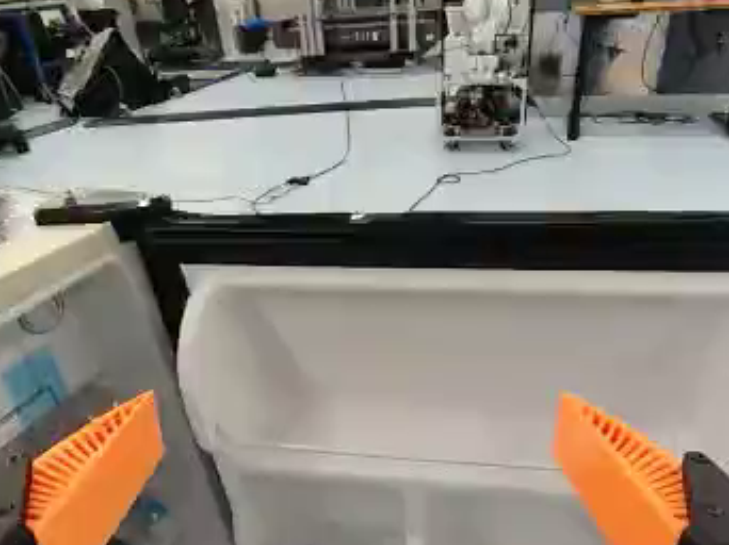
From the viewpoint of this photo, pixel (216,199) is 283 centimetres away.
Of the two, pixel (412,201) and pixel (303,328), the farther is pixel (412,201).
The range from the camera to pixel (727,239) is 28 centimetres.
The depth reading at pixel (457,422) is 37 centimetres.
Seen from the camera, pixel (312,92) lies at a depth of 547 centimetres.
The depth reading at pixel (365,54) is 644 centimetres.
